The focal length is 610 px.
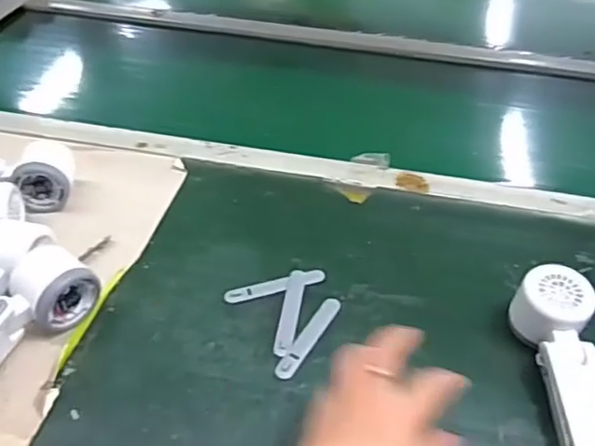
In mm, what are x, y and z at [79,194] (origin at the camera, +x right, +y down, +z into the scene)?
(-236, -31, 659)

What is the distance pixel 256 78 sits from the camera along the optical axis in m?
2.037

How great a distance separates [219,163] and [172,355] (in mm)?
265

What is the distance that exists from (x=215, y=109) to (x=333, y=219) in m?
1.625

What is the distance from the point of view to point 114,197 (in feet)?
2.174

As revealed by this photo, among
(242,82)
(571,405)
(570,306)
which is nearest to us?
(571,405)

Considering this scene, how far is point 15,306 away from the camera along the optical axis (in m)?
0.496

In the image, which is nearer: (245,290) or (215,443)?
(215,443)

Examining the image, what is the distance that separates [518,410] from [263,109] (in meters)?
1.738

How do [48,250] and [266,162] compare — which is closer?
[48,250]

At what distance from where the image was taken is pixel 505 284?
58.1 centimetres

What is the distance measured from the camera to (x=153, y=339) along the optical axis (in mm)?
527

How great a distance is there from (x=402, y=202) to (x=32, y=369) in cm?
40.1

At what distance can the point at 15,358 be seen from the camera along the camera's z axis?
0.499 meters

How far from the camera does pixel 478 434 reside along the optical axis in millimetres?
466

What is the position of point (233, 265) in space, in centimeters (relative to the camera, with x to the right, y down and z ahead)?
(-6.3, 4.2, 59.7)

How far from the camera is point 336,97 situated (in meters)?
1.985

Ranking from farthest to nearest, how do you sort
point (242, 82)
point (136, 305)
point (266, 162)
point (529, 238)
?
point (242, 82) → point (266, 162) → point (529, 238) → point (136, 305)

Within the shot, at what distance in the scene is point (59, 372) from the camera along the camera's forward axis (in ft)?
1.621

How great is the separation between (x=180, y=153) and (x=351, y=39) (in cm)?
133.6

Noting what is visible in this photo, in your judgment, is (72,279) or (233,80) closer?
(72,279)

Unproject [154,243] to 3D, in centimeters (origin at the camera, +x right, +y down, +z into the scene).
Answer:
(-14.5, 2.0, 61.5)

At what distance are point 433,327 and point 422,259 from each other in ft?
0.282
